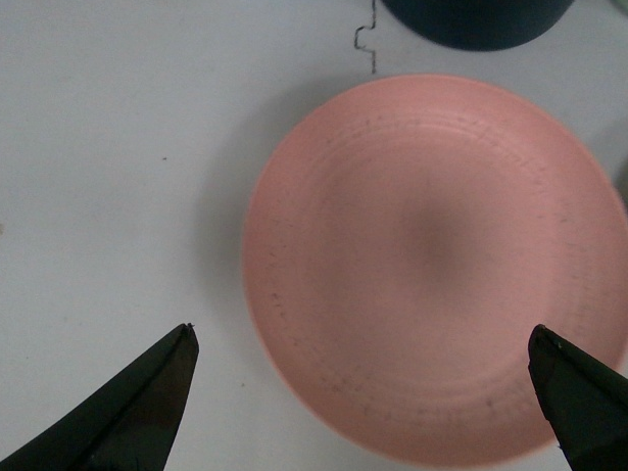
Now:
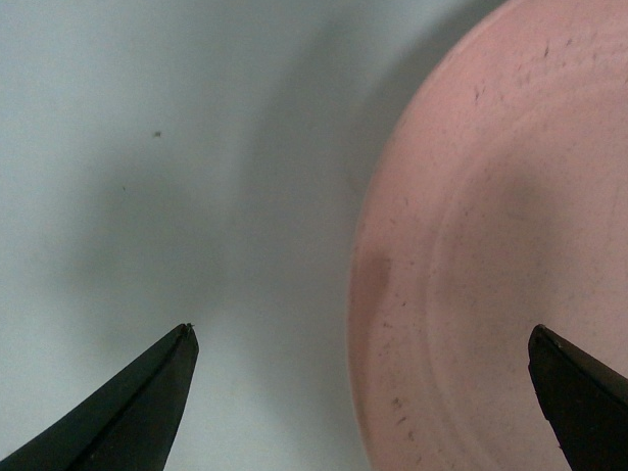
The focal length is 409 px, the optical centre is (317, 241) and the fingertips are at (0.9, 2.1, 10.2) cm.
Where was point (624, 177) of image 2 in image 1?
[412, 188]
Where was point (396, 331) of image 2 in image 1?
[279, 260]
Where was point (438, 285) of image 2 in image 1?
[306, 238]
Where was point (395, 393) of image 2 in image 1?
[274, 291]
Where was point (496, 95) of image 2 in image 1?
[341, 142]
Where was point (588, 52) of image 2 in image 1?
[392, 123]
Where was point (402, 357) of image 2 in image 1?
[281, 274]
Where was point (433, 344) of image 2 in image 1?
[301, 270]
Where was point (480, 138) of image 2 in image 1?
[331, 164]
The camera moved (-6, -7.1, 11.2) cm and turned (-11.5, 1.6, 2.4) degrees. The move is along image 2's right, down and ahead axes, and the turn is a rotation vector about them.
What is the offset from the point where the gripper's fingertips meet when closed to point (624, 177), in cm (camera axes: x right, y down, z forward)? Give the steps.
Same point in image 1: (412, 188)
Lens distortion: small
With the camera's turn undone = (412, 188) rotated by (11.5, -1.6, -2.4) degrees = (400, 98)
Parallax in x = 400 - 624 = -224 px
Pixels from centre = 400 - 317 = 83 px
Depth = (focal length * move right - pixels from centre * move ahead) / parallax = (409 * (-6) - 83 * 11.2) / (-224) = (-2454 - 929.6) / (-224) = -3383.6 / (-224) = 15.1 cm
Right of the camera ≈ 11.5 cm
Down from the camera ≈ -2.4 cm
From the fingertips = (right, down, depth) - fingertips = (11.5, -2.4, 15.1) - (0.9, 2.1, 10.2) = (10.6, -4.5, 4.9) cm
Between the fingers? no
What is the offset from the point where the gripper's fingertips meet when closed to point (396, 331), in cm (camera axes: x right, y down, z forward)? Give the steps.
Same point in image 1: (279, 260)
Lens distortion: small
With the camera's turn undone = (279, 260) rotated by (11.5, -1.6, -2.4) degrees = (266, 179)
Parallax in y = 179 - 331 = -152 px
Pixels from centre = 179 - 241 = -62 px
Depth = (focal length * move down - pixels from centre * move ahead) / parallax = (409 * (-7.1) - (-62) * 11.2) / (-152) = (-2903.9 - (-694.4)) / (-152) = -2209.5 / (-152) = 14.5 cm
Right of the camera = (x - centre x) * depth / focal length = (396 - 317) * 14.5 / 409 = 2.8 cm
Down from the camera = (y - centre y) * depth / focal length = (331 - 241) * 14.5 / 409 = 3.2 cm
From the fingertips = (right, down, depth) - fingertips = (2.8, 3.2, 14.5) - (0.9, 2.1, 10.2) = (1.9, 1.1, 4.3) cm
Between the fingers? no
